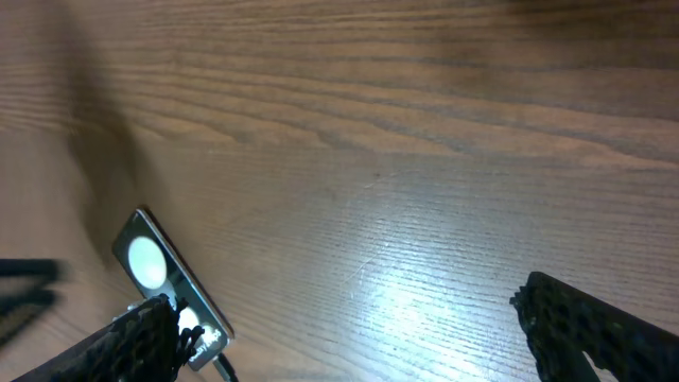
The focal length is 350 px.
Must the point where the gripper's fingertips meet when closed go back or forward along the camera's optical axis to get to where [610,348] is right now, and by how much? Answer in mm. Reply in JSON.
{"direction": "back", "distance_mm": 32}

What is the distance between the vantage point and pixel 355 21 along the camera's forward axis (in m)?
0.238

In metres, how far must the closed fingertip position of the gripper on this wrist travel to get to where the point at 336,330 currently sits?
0.195

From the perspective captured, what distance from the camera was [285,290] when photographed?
0.289 m

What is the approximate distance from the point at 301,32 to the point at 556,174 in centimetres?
19.7

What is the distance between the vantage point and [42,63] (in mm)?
395

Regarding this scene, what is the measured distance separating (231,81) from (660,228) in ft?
0.991

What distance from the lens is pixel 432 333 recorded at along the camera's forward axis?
24.1 cm

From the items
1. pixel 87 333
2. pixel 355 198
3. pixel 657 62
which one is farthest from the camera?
pixel 87 333

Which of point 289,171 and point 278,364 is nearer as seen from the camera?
point 289,171

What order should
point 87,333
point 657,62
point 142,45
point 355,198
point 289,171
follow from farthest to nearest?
point 87,333 > point 142,45 > point 289,171 > point 355,198 > point 657,62

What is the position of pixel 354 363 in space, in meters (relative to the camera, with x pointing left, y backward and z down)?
(-0.015, -0.270, 0.137)

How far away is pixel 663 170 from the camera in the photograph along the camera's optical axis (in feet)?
0.588

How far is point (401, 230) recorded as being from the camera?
0.242 meters

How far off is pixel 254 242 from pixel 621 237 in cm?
25.4

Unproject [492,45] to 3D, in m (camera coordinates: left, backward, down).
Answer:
(-0.094, -0.205, -0.086)

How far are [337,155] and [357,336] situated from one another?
0.141 m

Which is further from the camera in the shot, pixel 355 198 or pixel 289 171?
pixel 289 171

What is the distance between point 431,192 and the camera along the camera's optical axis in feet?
0.754

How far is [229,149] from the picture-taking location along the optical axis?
0.296m

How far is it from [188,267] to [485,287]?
0.266m

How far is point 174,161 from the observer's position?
12.80 inches

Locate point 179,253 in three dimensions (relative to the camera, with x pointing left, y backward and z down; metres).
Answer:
(0.154, -0.337, 0.063)

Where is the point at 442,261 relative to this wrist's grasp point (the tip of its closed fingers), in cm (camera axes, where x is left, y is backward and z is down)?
(-7.2, -13.8, 1.4)

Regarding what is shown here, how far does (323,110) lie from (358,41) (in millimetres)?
54

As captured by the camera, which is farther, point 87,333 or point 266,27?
point 87,333

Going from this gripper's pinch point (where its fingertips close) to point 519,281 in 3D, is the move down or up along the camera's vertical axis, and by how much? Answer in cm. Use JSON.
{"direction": "down", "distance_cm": 2.3}
